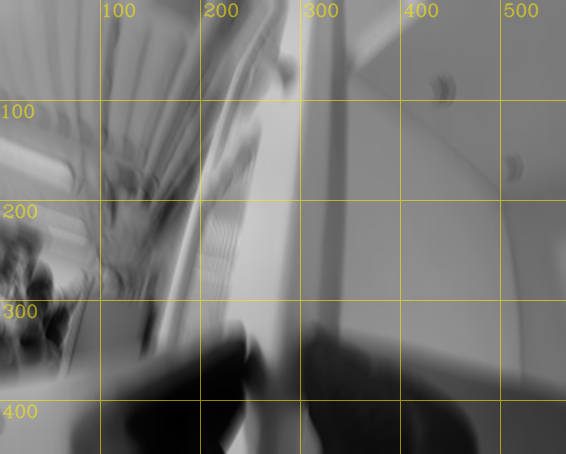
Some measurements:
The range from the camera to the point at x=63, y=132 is 2.38 m.
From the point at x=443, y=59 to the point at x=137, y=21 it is 1.88 m.
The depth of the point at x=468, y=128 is 0.17 m.
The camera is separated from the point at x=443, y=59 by 0.13 m.
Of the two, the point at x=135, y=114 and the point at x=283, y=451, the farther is the point at x=135, y=114.
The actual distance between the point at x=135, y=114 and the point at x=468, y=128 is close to 2.58 m.
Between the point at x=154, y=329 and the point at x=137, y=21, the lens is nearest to the point at x=137, y=21.
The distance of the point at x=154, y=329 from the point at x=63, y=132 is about 2.20 m.
